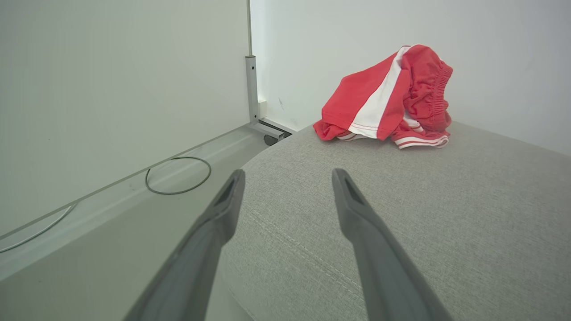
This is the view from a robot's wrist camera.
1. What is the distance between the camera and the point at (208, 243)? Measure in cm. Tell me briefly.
The z-distance from the camera to the point at (208, 243) is 7.2 cm.
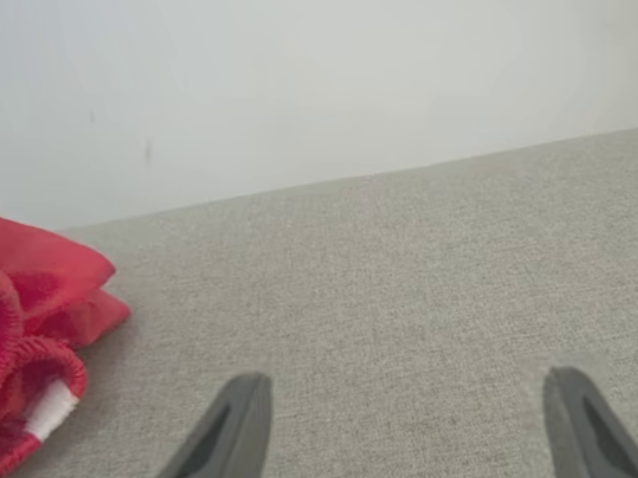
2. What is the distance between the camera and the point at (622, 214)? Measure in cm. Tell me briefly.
The z-distance from the camera to the point at (622, 214) is 32.9 cm.
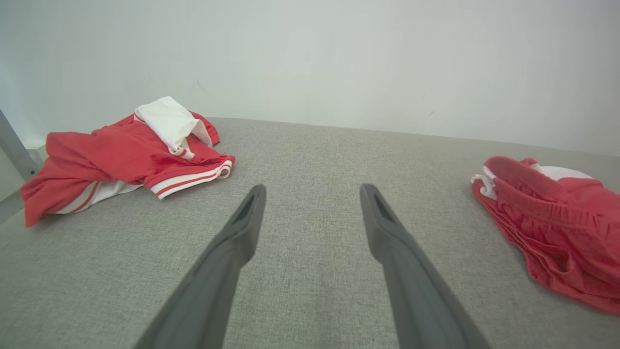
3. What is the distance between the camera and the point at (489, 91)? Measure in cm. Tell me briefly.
The z-distance from the camera to the point at (489, 91) is 55.6 cm.
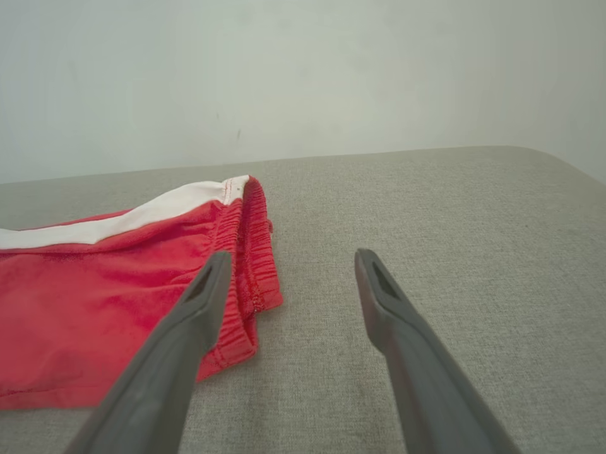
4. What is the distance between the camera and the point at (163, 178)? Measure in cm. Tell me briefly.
The z-distance from the camera to the point at (163, 178) is 39.9 cm.
